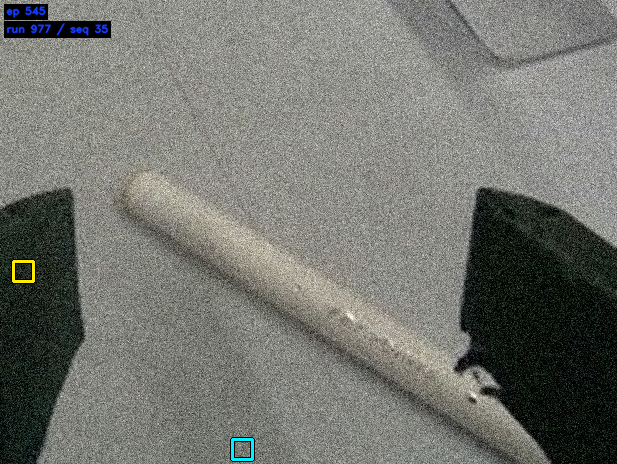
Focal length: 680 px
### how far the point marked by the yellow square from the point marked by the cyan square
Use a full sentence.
The point marked by the yellow square and the point marked by the cyan square are 9.9 centimeters apart.

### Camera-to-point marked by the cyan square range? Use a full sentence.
The camera is separated from the point marked by the cyan square by 16.0 centimeters.

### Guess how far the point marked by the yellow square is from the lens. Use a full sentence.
The camera depth at the point marked by the yellow square is 7.4 centimeters.

